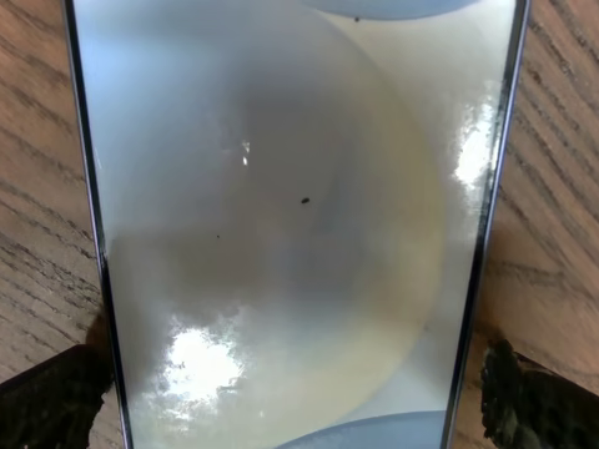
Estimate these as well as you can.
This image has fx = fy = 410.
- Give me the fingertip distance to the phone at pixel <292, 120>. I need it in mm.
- ~57 mm
